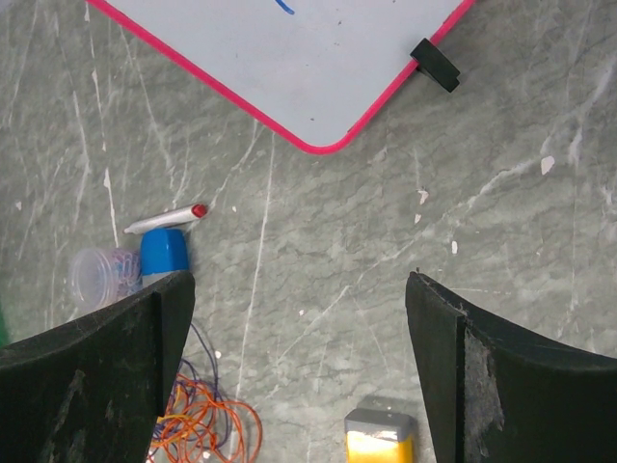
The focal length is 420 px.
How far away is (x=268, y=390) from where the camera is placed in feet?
1.149

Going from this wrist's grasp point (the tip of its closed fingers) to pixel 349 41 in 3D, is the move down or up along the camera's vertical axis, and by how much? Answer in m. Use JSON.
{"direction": "up", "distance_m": 0.133}

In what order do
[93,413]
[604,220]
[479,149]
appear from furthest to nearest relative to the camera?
1. [479,149]
2. [604,220]
3. [93,413]

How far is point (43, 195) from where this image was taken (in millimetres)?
513

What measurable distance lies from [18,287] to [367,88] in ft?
1.697

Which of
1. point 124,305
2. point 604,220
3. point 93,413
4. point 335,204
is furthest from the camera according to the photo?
point 335,204

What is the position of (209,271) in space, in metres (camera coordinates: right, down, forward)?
(-0.090, 0.036, 0.382)

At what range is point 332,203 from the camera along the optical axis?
0.323 meters

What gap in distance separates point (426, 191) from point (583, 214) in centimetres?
9.4

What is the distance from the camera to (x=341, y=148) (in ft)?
0.963

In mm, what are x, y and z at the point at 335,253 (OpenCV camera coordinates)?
(21, 16, 321)

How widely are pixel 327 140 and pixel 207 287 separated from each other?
182mm

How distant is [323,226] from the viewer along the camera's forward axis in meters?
0.326

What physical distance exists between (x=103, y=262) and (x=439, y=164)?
0.296 m

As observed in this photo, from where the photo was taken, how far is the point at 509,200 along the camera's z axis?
0.262 meters

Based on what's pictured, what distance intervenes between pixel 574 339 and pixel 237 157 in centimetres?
28.3

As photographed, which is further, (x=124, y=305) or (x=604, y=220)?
(x=604, y=220)

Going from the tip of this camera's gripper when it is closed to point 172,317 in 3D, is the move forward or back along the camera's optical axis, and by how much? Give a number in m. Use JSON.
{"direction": "back", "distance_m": 0.023}

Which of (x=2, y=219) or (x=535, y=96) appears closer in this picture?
(x=535, y=96)

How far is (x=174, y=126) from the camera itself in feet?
1.330

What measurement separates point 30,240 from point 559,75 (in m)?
0.583

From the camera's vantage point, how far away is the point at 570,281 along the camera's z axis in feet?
0.806

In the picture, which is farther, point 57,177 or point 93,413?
point 57,177

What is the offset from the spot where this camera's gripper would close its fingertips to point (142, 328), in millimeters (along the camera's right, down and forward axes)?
(-38, 6, -44)

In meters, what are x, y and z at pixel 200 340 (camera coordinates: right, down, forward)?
(-0.099, 0.099, 0.384)

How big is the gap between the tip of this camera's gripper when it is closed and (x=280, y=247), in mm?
197

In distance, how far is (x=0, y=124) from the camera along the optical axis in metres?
0.566
